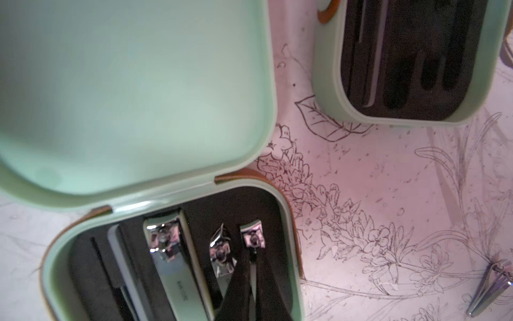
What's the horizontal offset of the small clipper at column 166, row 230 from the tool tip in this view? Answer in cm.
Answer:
4.1cm left
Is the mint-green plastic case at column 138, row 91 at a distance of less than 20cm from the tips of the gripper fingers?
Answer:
yes
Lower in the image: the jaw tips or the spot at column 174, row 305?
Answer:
the spot at column 174, row 305
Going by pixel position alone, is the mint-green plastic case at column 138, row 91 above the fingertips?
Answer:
yes
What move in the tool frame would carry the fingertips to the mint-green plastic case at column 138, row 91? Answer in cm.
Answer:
5.3cm left, 7.6cm up, 2.2cm forward
